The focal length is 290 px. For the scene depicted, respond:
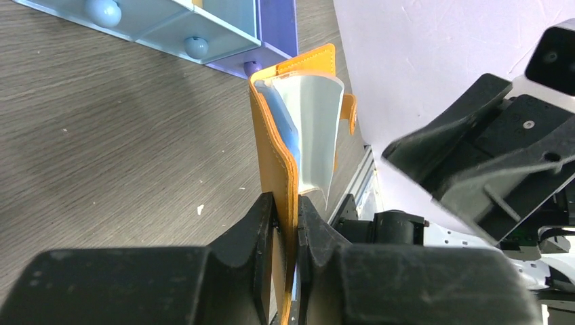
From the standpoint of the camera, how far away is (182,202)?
0.27m

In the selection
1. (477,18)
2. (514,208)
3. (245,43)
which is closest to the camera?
(514,208)

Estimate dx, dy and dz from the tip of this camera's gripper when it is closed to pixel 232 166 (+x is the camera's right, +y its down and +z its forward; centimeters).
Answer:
(-5.9, -1.5, 17.9)

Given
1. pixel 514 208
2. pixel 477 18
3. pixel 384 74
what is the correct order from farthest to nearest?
pixel 384 74 → pixel 477 18 → pixel 514 208

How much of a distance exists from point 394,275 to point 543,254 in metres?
0.41

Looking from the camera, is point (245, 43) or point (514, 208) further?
point (245, 43)

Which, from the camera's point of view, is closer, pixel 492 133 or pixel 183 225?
pixel 492 133

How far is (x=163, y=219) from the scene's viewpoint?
0.25m

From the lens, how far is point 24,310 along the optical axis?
0.098 feet

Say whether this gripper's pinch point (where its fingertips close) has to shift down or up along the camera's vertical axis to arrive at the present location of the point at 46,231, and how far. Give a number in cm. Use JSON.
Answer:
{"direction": "down", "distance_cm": 2.4}

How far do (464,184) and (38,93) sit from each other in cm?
26.0

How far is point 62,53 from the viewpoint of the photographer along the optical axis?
19.4 centimetres

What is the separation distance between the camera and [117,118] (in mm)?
223

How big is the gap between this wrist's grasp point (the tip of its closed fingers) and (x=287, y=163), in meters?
0.05

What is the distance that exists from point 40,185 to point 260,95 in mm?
157

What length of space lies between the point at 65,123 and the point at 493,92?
11.85 inches

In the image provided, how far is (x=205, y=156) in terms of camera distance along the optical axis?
0.974ft

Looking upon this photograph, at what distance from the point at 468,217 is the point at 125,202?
9.59 inches

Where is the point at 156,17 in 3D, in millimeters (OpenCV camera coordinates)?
(-90, -101, 201)

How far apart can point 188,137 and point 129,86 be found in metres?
0.07

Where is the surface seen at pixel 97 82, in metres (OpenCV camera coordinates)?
(-0.138, -0.059, 0.212)

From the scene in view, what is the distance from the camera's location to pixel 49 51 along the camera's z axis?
188mm

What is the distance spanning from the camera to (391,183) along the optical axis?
810 millimetres

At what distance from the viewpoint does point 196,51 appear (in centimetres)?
24.2

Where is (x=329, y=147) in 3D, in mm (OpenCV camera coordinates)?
(23, -9, 164)

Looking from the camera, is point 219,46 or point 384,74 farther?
point 384,74

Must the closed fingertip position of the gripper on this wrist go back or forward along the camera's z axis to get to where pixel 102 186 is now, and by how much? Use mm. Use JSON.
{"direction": "forward", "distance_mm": 62}
